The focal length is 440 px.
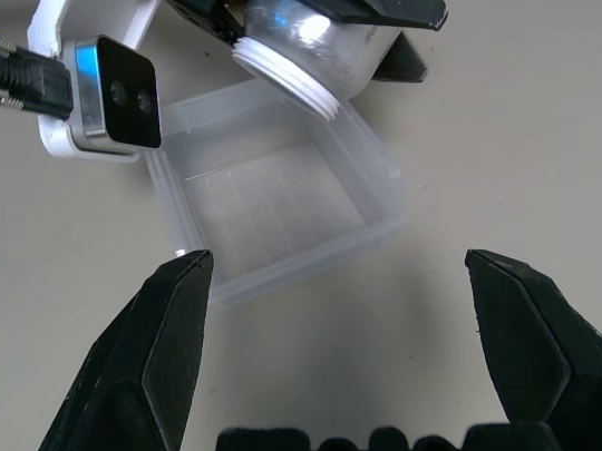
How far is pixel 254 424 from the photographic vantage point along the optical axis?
18.0 centimetres

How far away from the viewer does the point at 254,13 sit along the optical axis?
167 millimetres

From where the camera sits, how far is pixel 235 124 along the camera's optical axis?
0.259 m

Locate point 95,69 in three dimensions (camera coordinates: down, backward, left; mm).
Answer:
(-54, -153, 71)

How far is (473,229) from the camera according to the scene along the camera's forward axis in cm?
22.9

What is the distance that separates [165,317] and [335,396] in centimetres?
11.9

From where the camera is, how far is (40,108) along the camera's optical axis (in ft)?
0.471

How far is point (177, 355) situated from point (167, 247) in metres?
0.153

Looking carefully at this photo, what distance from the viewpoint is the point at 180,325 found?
0.093 meters

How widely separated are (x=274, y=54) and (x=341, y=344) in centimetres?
12.7

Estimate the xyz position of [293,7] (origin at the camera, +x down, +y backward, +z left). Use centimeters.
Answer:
(-7.9, -16.0, 0.3)

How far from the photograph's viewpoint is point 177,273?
0.102 meters

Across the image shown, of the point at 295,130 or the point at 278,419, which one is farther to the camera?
the point at 295,130

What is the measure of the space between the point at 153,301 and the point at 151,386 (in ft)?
0.070

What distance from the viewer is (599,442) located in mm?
72

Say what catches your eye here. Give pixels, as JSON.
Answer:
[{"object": "box", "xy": [279, 202]}]

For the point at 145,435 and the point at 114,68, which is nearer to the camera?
the point at 145,435

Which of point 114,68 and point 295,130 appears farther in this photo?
point 295,130
